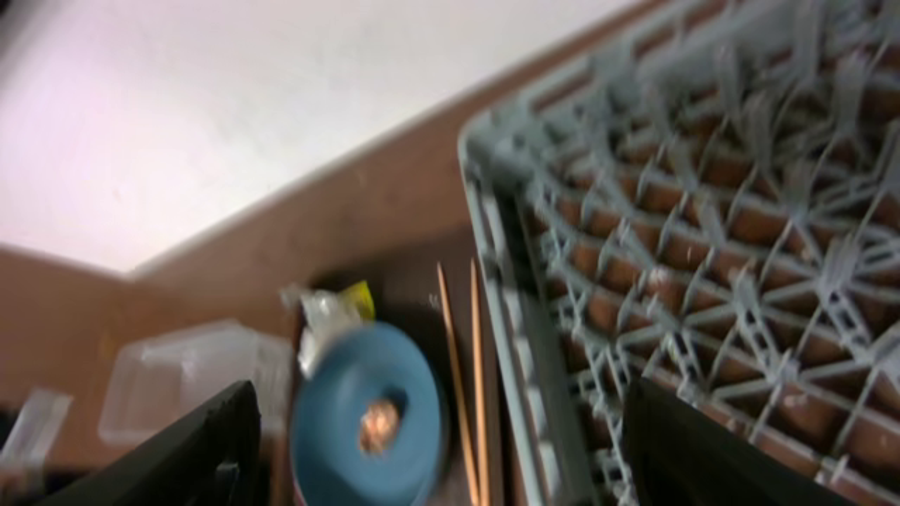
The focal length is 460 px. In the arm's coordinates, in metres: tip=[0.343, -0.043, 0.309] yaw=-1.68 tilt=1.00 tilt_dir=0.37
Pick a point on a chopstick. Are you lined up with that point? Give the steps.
Chopstick: pixel (445, 300)
Where the gripper would land if lowered vertically: (693, 443)
Offset right in the image ≈ -0.218 m
Offset up in the image ≈ 0.145 m
Image right, in the arm's axes = (cos(yaw), sin(yaw)) = (cos(-1.68), sin(-1.68)) = (-0.109, -0.994)
Image up, in the arm's axes = (-sin(yaw), cos(yaw)) = (0.994, -0.109)
Move = offset right × image right + offset up × image up = -0.218 × (-0.109, -0.994) + 0.145 × (0.994, -0.109) = (0.168, 0.201) m
New position = tip + move = (0.343, -0.043) + (0.168, 0.201) = (0.511, 0.158) m
Length of the move = √(0.168² + 0.201²) = 0.262 m
Lined up (within 0.02 m)? 0.262 ≥ 0.02, so no
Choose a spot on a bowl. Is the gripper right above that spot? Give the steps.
Bowl: pixel (373, 367)
Where the gripper would land if lowered vertically: (693, 443)
Offset right in the image ≈ -0.311 m
Offset up in the image ≈ 0.081 m
Image right, in the arm's axes = (cos(yaw), sin(yaw)) = (cos(-1.68), sin(-1.68)) = (-0.109, -0.994)
Image up, in the arm's axes = (-sin(yaw), cos(yaw)) = (0.994, -0.109)
Move = offset right × image right + offset up × image up = -0.311 × (-0.109, -0.994) + 0.081 × (0.994, -0.109) = (0.114, 0.300) m
New position = tip + move = (0.343, -0.043) + (0.114, 0.300) = (0.457, 0.257) m
Length of the move = √(0.114² + 0.300²) = 0.321 m
Lined up (within 0.02 m)? 0.321 ≥ 0.02, so no
